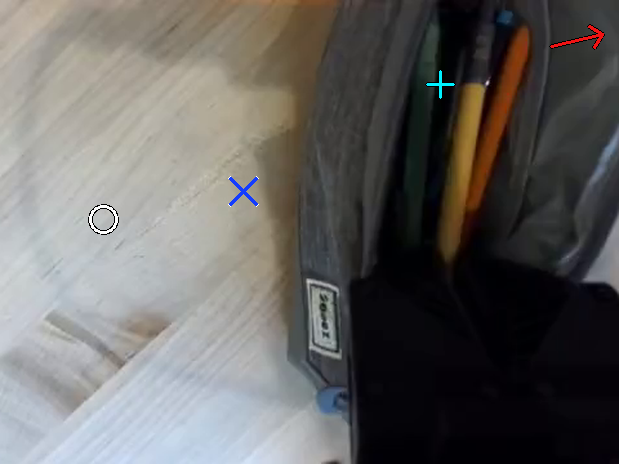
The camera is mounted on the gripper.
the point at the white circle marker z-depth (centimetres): 24.2
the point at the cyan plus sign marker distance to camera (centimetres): 20.8
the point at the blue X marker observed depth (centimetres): 24.7
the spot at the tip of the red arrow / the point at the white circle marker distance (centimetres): 24.3
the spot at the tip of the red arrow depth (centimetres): 18.9
